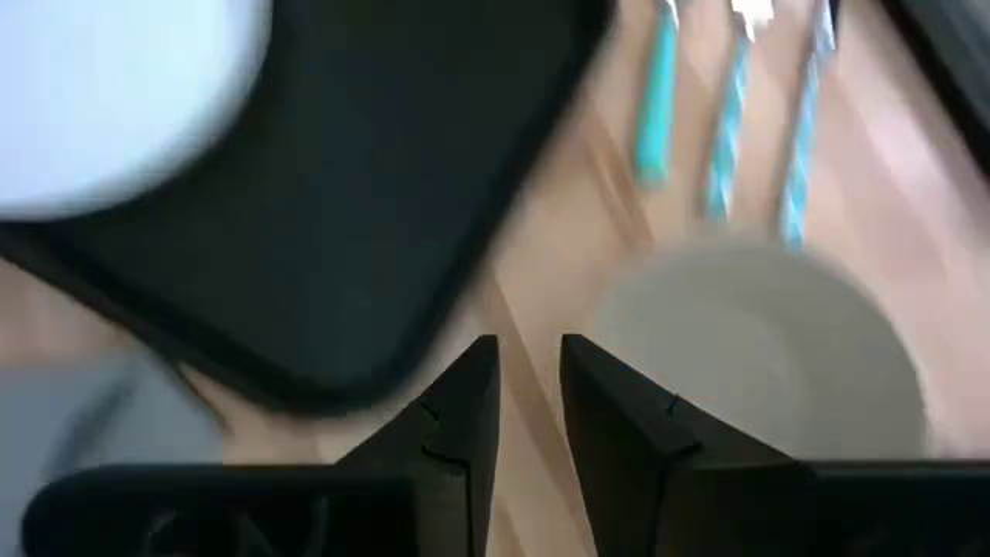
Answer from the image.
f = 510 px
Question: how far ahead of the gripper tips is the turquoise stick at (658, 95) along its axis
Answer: I'd say 253 mm.

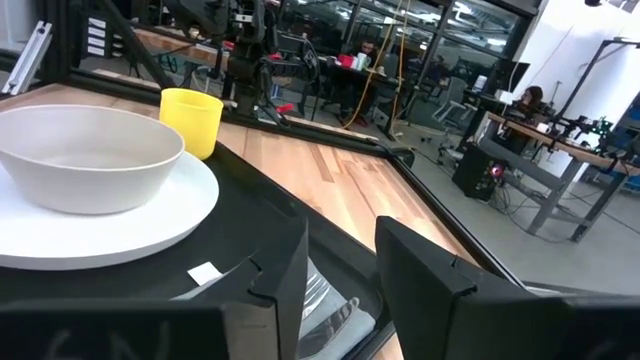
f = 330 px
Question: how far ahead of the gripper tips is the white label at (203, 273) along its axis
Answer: I'd say 162 mm.

